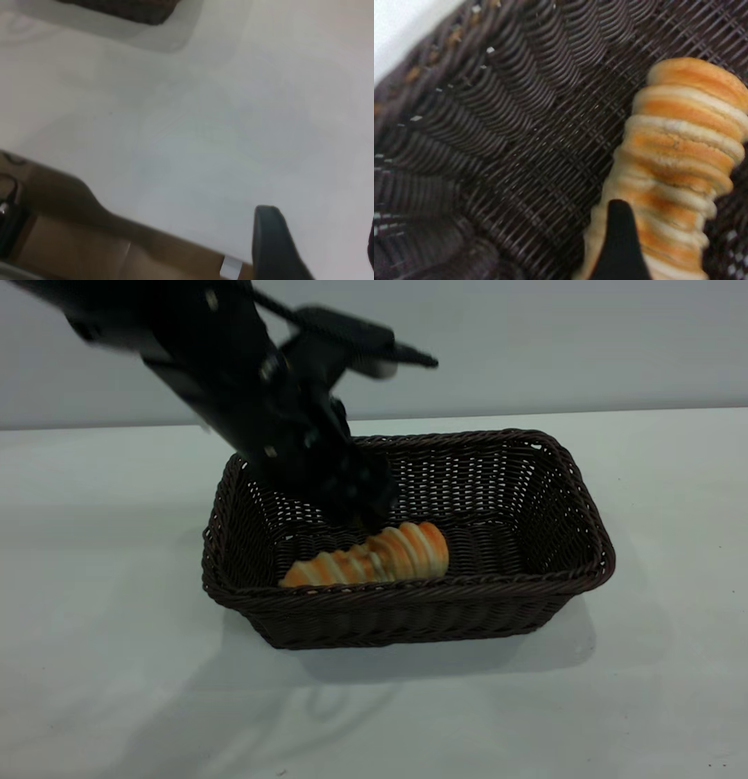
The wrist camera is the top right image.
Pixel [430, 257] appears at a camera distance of 8.8 inches.
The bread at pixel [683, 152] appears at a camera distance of 7.1 inches.
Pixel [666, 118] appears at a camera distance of 7.3 inches.
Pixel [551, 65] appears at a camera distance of 8.8 inches.
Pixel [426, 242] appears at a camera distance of 9.0 inches.
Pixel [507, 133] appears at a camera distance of 9.2 inches.
